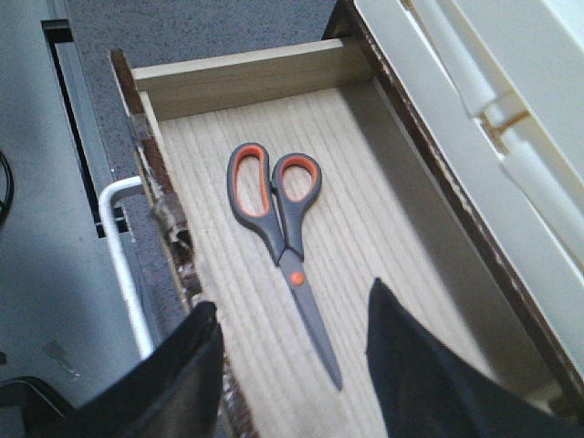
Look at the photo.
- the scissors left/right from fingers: 0.01m left
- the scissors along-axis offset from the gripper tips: 0.20m
